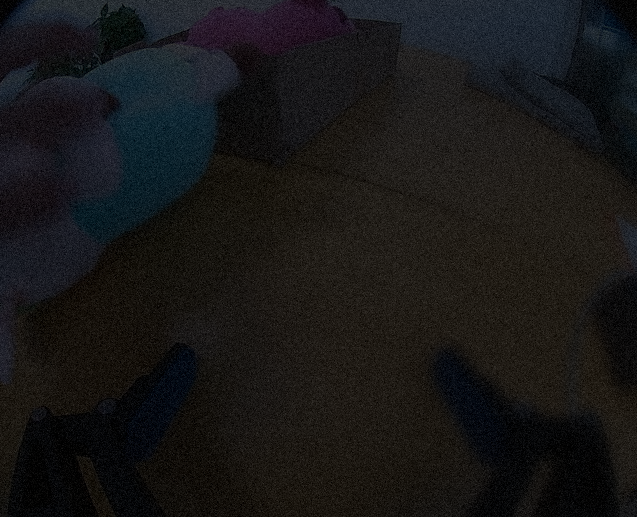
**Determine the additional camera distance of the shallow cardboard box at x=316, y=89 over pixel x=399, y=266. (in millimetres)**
44 millimetres.

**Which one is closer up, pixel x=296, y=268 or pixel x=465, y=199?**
Pixel x=296, y=268.

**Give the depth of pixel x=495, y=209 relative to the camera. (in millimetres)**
177 millimetres.

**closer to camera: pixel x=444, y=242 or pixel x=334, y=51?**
Pixel x=444, y=242.

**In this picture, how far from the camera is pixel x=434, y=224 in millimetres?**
164 millimetres.

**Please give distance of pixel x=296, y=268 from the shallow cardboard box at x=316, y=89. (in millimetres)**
142 millimetres.

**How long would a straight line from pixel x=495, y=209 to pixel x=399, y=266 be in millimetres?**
103 millimetres.

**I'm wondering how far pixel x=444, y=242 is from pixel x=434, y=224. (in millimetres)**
15 millimetres.

